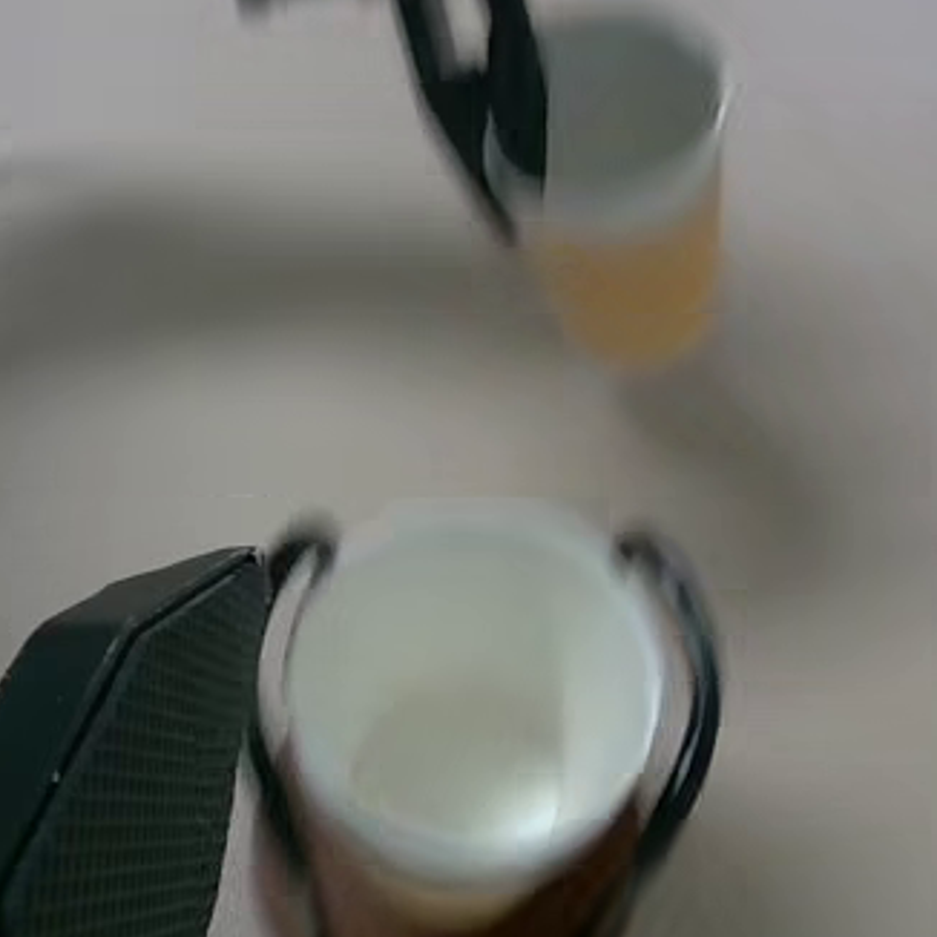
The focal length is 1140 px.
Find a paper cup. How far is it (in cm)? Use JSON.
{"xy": [625, 219], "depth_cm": 30.4}
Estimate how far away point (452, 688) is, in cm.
30.4
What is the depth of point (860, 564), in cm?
36.7
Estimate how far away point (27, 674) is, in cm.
7.3
